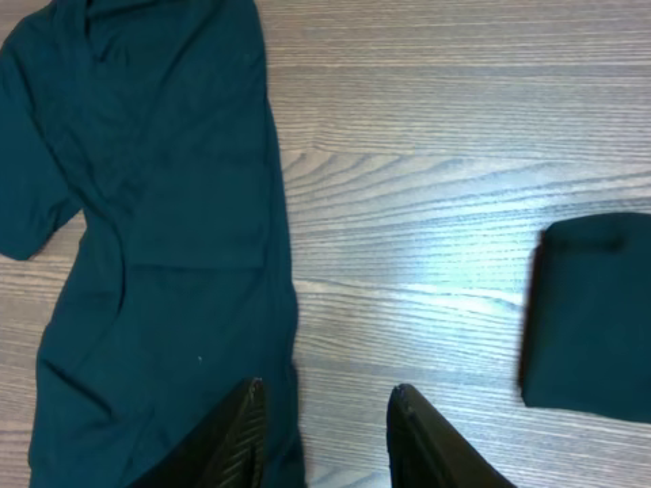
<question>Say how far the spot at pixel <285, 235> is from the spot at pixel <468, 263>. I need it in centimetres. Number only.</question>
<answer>16.7</answer>
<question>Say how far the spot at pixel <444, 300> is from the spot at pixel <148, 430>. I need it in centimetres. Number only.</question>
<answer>28.9</answer>
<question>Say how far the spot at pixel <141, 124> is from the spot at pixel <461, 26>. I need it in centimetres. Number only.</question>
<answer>33.0</answer>
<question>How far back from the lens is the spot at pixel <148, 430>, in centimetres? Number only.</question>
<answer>39.4</answer>
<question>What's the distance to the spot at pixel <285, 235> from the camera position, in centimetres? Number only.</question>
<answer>41.1</answer>
